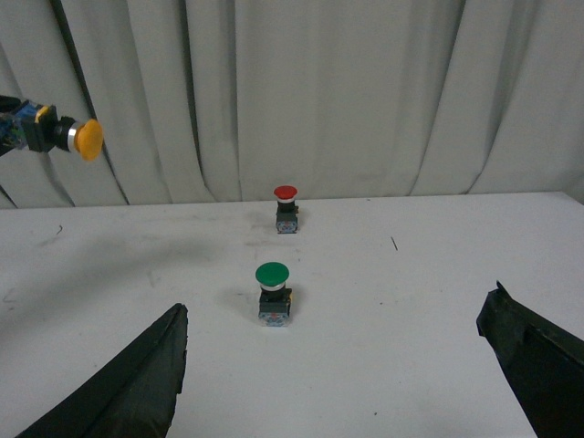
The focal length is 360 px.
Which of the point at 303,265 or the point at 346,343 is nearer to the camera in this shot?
the point at 346,343

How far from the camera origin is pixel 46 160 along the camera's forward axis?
65.0 cm

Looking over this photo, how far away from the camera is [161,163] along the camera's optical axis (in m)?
0.642

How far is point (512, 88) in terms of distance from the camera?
58.5 cm

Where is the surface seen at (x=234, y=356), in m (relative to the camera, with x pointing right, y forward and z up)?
(-0.063, 0.399, -0.147)

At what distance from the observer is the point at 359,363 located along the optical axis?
388 mm

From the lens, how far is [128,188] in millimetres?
683

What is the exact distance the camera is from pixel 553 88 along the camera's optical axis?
0.583 m

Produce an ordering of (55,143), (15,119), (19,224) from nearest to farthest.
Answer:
(15,119) < (55,143) < (19,224)

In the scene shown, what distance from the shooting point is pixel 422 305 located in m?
0.461

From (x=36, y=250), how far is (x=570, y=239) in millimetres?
867

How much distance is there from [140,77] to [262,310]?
1.366 ft

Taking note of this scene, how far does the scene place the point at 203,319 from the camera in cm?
44.8

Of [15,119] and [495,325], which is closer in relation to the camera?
[495,325]

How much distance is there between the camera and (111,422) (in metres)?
0.064

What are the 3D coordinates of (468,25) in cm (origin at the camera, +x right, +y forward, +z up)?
(25.8, 52.7, 29.1)

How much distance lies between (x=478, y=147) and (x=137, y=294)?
2.007ft

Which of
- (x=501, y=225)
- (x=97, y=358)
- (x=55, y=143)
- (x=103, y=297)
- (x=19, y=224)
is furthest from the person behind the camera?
(x=19, y=224)

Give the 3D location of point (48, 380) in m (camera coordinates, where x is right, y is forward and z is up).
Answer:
(-0.257, 0.380, -0.166)

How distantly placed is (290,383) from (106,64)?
527 millimetres

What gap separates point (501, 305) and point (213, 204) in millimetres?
649

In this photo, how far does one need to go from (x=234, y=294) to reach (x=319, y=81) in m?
0.351

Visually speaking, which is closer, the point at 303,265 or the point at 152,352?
the point at 152,352
